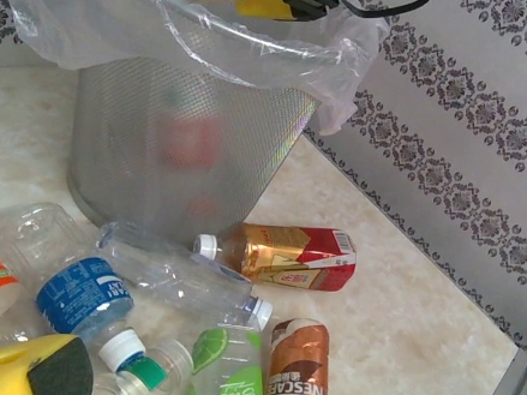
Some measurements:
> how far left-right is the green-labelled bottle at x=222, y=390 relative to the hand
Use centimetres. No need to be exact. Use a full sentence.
To line the gripper up with the green-labelled bottle at x=222, y=390, it needs to move 8 centimetres to the left.
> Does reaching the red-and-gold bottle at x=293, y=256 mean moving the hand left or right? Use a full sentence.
Relative to the end effector, the red-and-gold bottle at x=293, y=256 falls on the left.
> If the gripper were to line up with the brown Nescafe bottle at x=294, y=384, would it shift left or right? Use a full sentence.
To line up with the brown Nescafe bottle at x=294, y=384, the gripper must shift left.
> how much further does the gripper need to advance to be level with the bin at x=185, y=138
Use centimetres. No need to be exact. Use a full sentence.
The forward distance from the fingertips along the gripper's pointing direction to the bin at x=185, y=138 is 32 centimetres.
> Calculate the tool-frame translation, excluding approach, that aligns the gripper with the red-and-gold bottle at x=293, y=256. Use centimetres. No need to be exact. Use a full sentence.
The alignment correction needed for the red-and-gold bottle at x=293, y=256 in the end effector's frame is 3 centimetres to the left and 22 centimetres down.
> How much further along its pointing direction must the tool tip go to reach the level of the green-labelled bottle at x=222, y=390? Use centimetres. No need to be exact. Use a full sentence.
The approach depth from the fingertips to the green-labelled bottle at x=222, y=390 is about 19 centimetres.
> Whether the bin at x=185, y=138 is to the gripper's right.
No.
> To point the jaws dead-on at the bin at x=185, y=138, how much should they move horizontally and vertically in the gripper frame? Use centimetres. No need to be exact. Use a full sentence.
Aligning the claw with the bin at x=185, y=138 in the gripper frame takes 12 centimetres to the left and 7 centimetres down.
